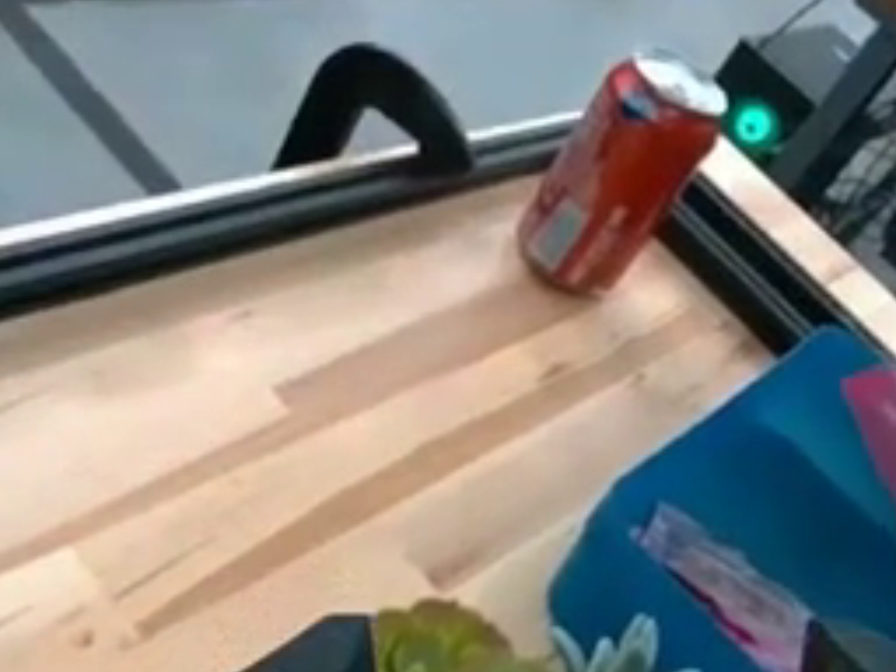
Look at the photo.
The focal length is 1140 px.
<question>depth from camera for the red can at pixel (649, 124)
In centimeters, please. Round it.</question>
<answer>55</answer>
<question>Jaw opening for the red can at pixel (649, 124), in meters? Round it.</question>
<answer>0.06</answer>
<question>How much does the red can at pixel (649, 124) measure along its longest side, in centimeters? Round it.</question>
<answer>13</answer>
